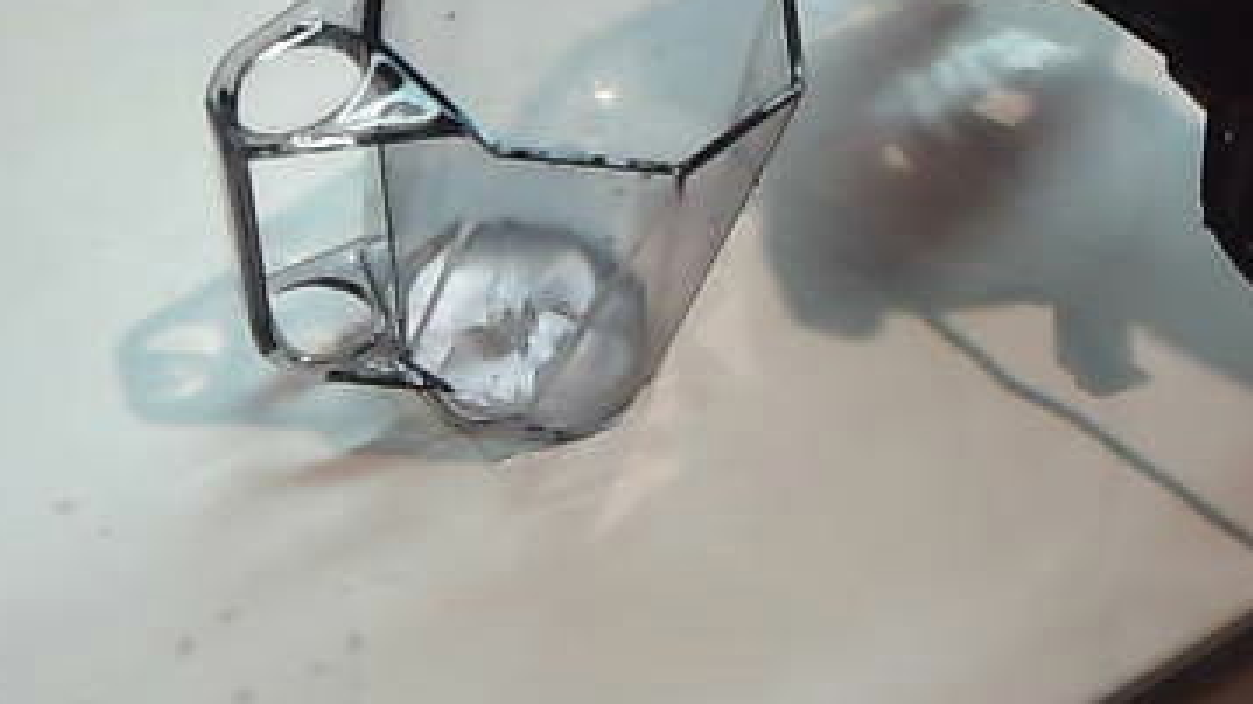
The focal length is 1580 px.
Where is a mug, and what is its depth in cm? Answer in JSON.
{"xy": [565, 33], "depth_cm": 32.3}
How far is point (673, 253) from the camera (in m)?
0.294
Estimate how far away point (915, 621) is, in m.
0.330
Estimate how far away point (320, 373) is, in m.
0.332
